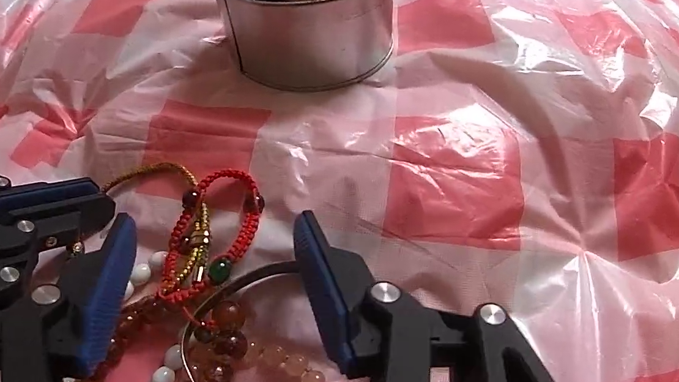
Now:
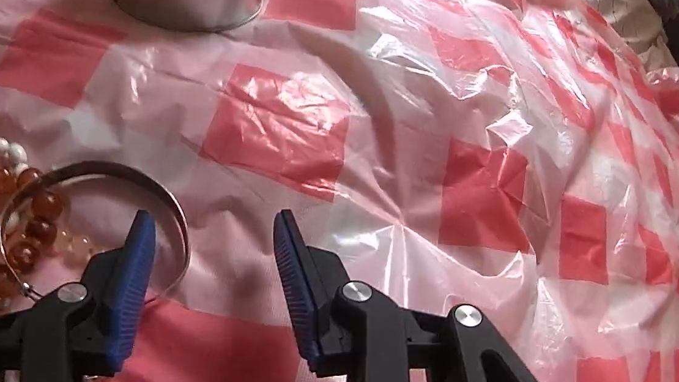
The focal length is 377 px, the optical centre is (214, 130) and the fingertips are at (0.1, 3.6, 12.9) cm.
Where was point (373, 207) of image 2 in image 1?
[557, 242]
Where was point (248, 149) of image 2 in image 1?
[431, 217]
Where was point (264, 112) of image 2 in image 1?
[437, 170]
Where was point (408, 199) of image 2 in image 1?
[586, 220]
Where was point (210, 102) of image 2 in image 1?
[382, 173]
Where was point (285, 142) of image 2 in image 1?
[466, 198]
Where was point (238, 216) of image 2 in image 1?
[434, 293]
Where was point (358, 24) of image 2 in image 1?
[496, 35]
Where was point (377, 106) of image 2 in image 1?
[540, 125]
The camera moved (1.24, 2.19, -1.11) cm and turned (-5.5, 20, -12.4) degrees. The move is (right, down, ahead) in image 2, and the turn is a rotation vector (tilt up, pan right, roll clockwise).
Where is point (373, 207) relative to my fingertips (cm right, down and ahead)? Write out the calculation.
In image 1: (557, 242)
Lens distortion: too large to triangulate
Estimated depth: about 14.6 cm
Right of the camera: about 6.7 cm
Down from the camera: about 3.2 cm
From the fingertips = (right, down, depth) - fingertips = (6.7, 3.2, 14.6) - (0.1, 3.6, 12.9) = (6.6, -0.4, 1.7) cm
Between the fingers? no
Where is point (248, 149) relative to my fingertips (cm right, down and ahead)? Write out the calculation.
In image 1: (431, 217)
Lens distortion: too large to triangulate
Estimated depth: about 14.6 cm
Right of the camera = (x - centre x) * depth / focal length = (248 - 214) * 14.6 / 377 = 1.3 cm
Down from the camera = (y - centre y) * depth / focal length = (149 - 130) * 14.6 / 377 = 0.7 cm
From the fingertips = (right, down, depth) - fingertips = (1.3, 0.7, 14.6) - (0.1, 3.6, 12.9) = (1.2, -2.9, 1.7) cm
Between the fingers? no
